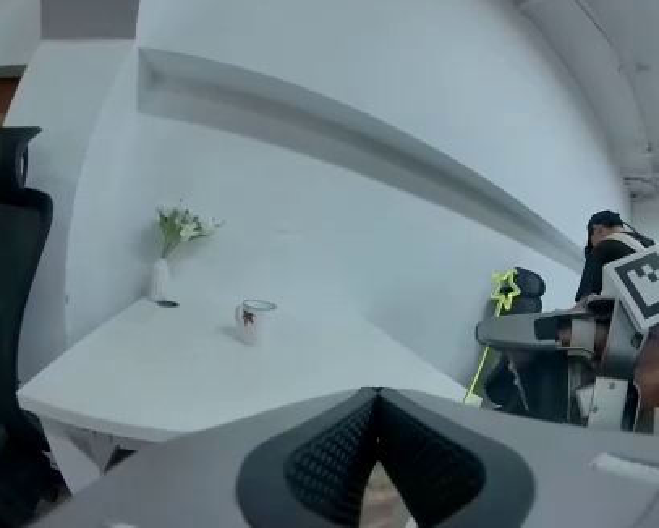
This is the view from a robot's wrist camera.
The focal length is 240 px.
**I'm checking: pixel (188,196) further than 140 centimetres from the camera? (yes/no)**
No.

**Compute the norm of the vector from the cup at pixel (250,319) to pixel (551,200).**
169.6 centimetres.

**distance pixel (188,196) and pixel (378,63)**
78.2 centimetres.

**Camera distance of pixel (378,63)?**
71.1 centimetres.

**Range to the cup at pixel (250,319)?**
53.7 centimetres.

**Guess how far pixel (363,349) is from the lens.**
67.5 centimetres.

